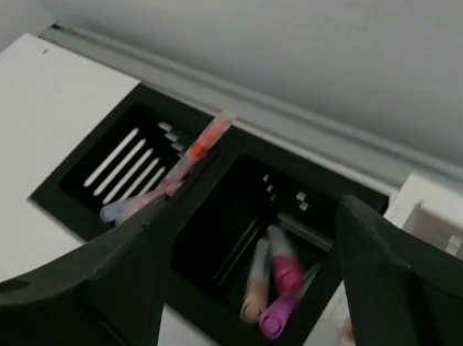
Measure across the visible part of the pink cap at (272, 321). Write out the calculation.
Physical size ≈ 2.1 cm
Opposite edges: (265, 335), (287, 296)
Size in pixels = √((287 − 265)² + (335 − 296)²) = 45 px
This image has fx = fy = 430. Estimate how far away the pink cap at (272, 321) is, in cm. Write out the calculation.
Distance from the camera = focal length × physical size ÷ size in pixels = 430 × 2.1 ÷ 45 = 20.1 cm
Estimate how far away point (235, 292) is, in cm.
31.1
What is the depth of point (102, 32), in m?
0.635
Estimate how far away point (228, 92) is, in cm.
49.7
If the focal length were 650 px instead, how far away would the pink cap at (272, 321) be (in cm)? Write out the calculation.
Distance from the camera = focal length × physical size ÷ size in pixels = 650 × 2.1 ÷ 45 = 30.3 cm
